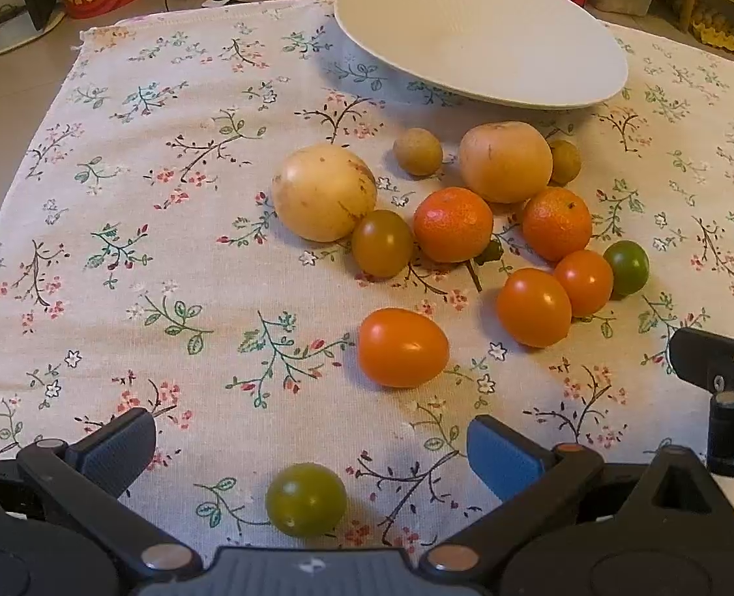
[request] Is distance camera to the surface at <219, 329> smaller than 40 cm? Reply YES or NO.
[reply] YES
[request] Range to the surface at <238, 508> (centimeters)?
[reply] 17.7 cm
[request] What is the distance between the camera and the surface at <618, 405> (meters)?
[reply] 0.206 m
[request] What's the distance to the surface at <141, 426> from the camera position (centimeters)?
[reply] 12.6 cm
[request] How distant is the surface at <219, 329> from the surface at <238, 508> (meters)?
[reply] 0.082 m
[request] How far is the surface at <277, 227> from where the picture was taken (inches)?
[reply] 9.7 in
